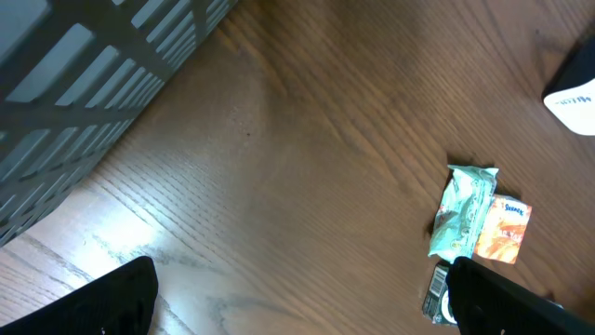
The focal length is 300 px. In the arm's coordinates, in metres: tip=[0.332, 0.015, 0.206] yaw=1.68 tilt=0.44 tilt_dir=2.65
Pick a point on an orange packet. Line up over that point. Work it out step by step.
Orange packet: pixel (509, 213)
Spot straight below the gripper: (243, 181)
Error right in the image: about 0.300 m
Error up in the image: about -0.043 m
Image right, in the arm's axes = (cos(yaw), sin(yaw)) = (cos(1.68), sin(1.68)) = (-0.109, 0.994)
Image up, in the arm's axes = (-sin(yaw), cos(yaw)) = (-0.994, -0.109)
Move = error right * image right + error up * image up = 0.300 * (-0.109, 0.994) + (-0.043) * (-0.994, -0.109) = (0.010, 0.303) m
New position = tip + move = (0.332, 0.015) + (0.010, 0.303) = (0.342, 0.318) m
Distance to move = sqrt(0.010^2 + 0.303^2) = 0.303 m
Lined up to begin with (within 0.02 m)? 0.303 >= 0.02, so no
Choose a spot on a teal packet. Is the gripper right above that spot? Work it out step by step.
Teal packet: pixel (466, 203)
Spot straight below the gripper: (243, 181)
Error right in the image: about 0.238 m
Error up in the image: about -0.027 m
Image right, in the arm's axes = (cos(yaw), sin(yaw)) = (cos(1.68), sin(1.68)) = (-0.109, 0.994)
Image up, in the arm's axes = (-sin(yaw), cos(yaw)) = (-0.994, -0.109)
Move = error right * image right + error up * image up = 0.238 * (-0.109, 0.994) + (-0.027) * (-0.994, -0.109) = (0.001, 0.240) m
New position = tip + move = (0.332, 0.015) + (0.001, 0.240) = (0.333, 0.255) m
Distance to move = sqrt(0.001^2 + 0.240^2) = 0.240 m
Lined up (within 0.02 m)? 0.240 >= 0.02, so no
